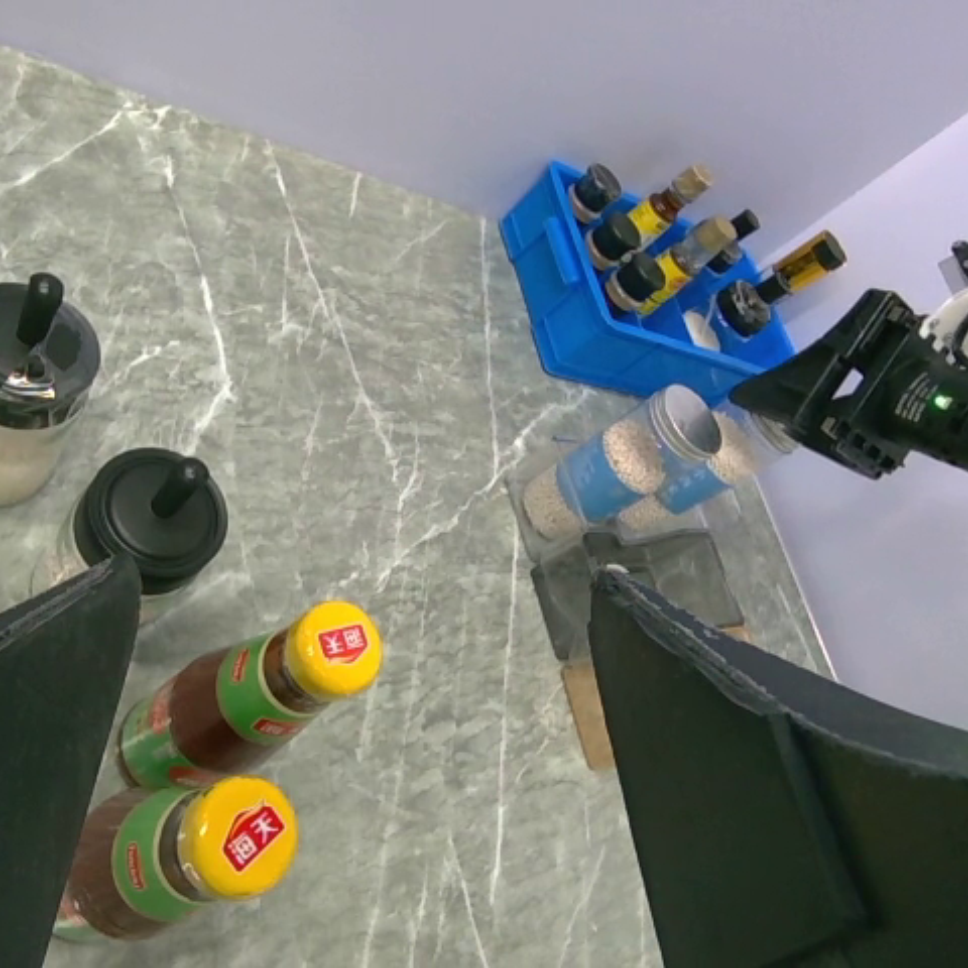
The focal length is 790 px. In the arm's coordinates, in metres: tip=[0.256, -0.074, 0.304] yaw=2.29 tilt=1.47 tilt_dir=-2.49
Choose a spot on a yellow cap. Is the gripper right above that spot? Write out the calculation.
Yellow cap: pixel (240, 825)
Where the gripper would land: (30, 815)
Gap right in the image ≈ 0.025 m
Gap up in the image ≈ -0.026 m
Image right, in the arm's axes = (cos(yaw), sin(yaw)) = (cos(2.29), sin(2.29)) = (-0.659, 0.752)
Image up, in the arm's axes = (-sin(yaw), cos(yaw)) = (-0.752, -0.659)
Move = gap right × image right + gap up × image up = 0.025 × (-0.659, 0.752) + (-0.026) × (-0.752, -0.659) = (0.003, 0.036) m
New position = tip + move = (0.256, -0.074) + (0.003, 0.036) = (0.259, -0.038) m
Length of the move = √(0.003² + 0.036²) = 0.036 m
Lined up (within 0.02 m)? 0.036 ≥ 0.02, so no
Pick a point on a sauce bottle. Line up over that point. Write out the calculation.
Sauce bottle: pixel (240, 700)
Where the gripper would land: (30, 815)
Gap right in the image ≈ 0.040 m
Gap up in the image ≈ 0.026 m
Image right, in the arm's axes = (cos(yaw), sin(yaw)) = (cos(2.29), sin(2.29)) = (-0.659, 0.752)
Image up, in the arm's axes = (-sin(yaw), cos(yaw)) = (-0.752, -0.659)
Move = gap right × image right + gap up × image up = 0.040 × (-0.659, 0.752) + 0.026 × (-0.752, -0.659) = (-0.046, 0.013) m
New position = tip + move = (0.256, -0.074) + (-0.046, 0.013) = (0.210, -0.061) m
Length of the move = √((-0.046)² + 0.013²) = 0.048 m
Lined up before the move (within 0.02 m)? 0.048 ≥ 0.02, so no
